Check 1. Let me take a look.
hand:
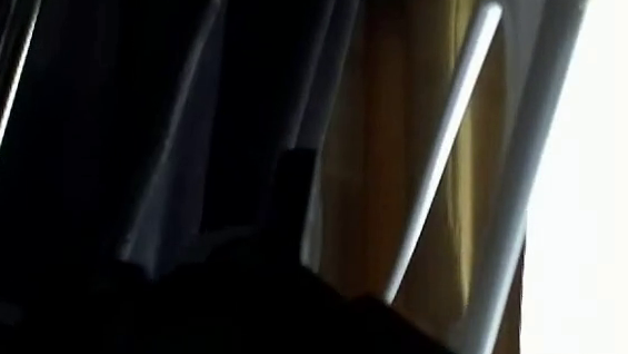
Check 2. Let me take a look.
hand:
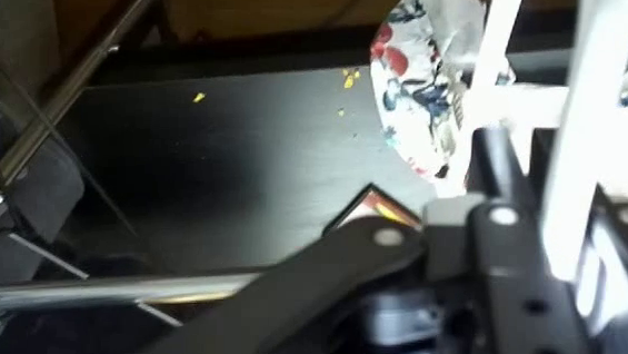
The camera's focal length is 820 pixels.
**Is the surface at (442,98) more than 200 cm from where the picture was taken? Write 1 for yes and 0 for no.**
0

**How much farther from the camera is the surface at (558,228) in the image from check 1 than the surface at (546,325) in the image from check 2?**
108.1 cm

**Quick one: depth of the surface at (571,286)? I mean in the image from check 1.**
Approx. 114.7 cm

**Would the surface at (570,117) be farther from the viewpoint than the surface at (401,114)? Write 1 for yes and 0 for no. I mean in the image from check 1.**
1

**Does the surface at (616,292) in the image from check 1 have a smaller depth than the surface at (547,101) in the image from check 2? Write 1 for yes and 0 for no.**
0

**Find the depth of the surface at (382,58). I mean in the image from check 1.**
Approx. 107.6 cm

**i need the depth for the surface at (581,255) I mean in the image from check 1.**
Approx. 114.8 cm

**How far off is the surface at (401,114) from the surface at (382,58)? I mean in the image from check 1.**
Approx. 9.3 cm

